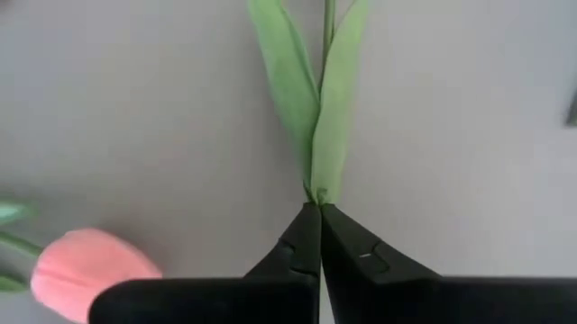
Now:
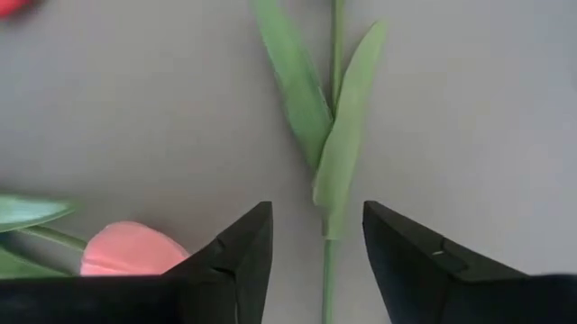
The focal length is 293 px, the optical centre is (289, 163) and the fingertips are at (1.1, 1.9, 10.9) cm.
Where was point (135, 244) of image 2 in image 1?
[95, 255]
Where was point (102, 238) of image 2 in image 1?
[59, 246]
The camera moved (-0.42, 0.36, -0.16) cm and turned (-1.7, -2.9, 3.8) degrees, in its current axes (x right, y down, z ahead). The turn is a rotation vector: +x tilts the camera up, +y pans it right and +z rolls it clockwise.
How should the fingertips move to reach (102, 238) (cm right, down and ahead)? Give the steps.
Match in image 1: (59, 246)
Lens distortion: small
With the camera's turn undone = (59, 246) rotated by (1.7, 2.9, -3.8) degrees = (89, 248)
Shift in x = 89 - 102 = -13 px
Pixels from centre = 89 - 289 = -200 px
Depth = (focal length · move right - pixels from centre · move ahead) / shift = (293 · (-0.42) - (-200) · (-0.16)) / (-13) = (-123.06 - 32) / (-13) = -155.06 / (-13) = 11.9 cm
Right of the camera = (x - centre x) · depth / focal length = (102 - 289) · 11.9 / 293 = -7.6 cm
Down from the camera = (y - centre y) · depth / focal length = (238 - 163) · 11.9 / 293 = 3.0 cm
Offset = (right, down, depth) - fingertips = (-7.6, 3.0, 11.9) - (1.1, 1.9, 10.9) = (-8.7, 1.1, 1.0) cm
If I closed now, would that point be between the fingertips? no
